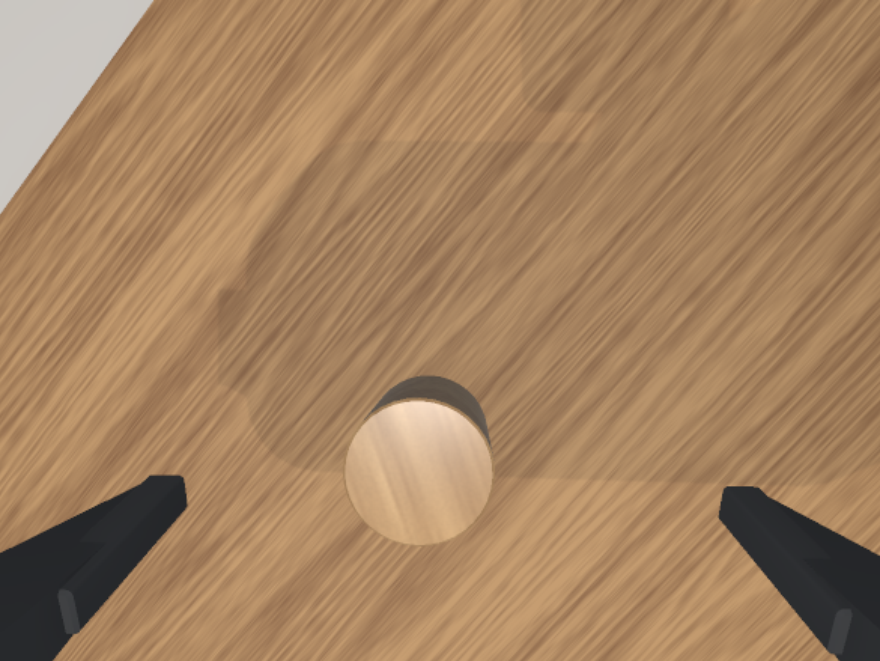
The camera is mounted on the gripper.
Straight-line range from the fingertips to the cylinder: 0.9cm.
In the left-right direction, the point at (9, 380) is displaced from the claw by 11.4cm to the left.
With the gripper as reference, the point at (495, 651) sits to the right.
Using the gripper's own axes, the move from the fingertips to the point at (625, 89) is 4.0cm to the right, 7.7cm up and 5.1cm forward.
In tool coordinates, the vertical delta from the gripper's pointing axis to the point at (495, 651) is 6.1cm down.
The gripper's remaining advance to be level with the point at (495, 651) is 2.6cm.
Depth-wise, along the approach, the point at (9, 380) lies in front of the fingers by 4.1cm.
